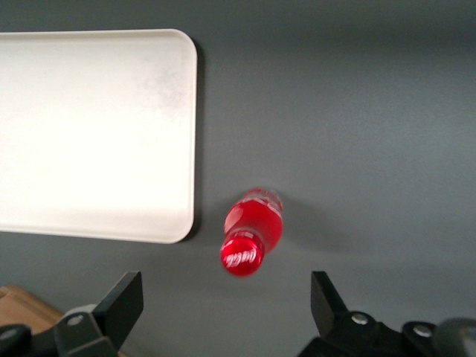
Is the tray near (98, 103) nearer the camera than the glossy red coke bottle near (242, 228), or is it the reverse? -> The glossy red coke bottle
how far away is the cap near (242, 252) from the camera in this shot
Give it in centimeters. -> Roughly 17.8 cm
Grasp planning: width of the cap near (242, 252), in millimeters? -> Roughly 27 mm
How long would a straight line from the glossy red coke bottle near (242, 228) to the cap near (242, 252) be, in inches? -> Roughly 0.8 in
